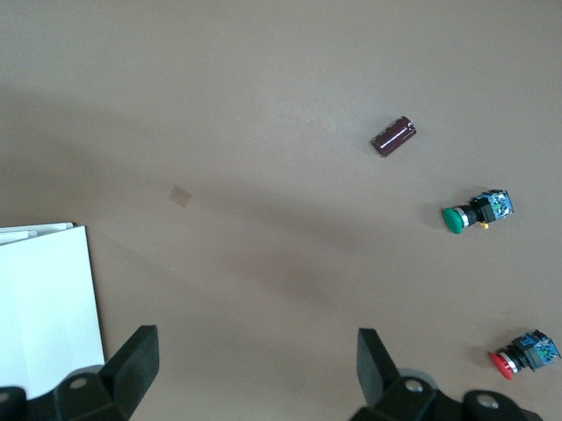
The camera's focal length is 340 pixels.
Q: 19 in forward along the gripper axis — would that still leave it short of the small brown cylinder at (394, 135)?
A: no
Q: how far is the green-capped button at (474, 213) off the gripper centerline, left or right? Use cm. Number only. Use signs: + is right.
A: 26.8
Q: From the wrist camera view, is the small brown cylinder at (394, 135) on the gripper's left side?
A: no
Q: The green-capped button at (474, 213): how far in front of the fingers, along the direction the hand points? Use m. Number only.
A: 0.287
